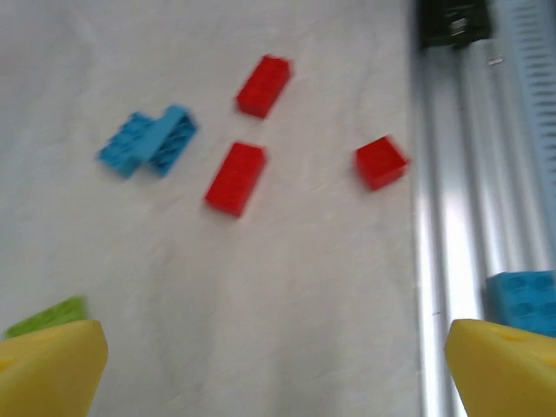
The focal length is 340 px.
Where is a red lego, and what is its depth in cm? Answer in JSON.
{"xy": [267, 82], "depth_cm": 32.8}
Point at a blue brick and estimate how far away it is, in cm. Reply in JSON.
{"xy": [116, 154], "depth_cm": 32.0}
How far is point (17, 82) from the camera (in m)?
0.42
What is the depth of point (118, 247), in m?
0.30
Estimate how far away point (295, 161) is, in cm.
30.9
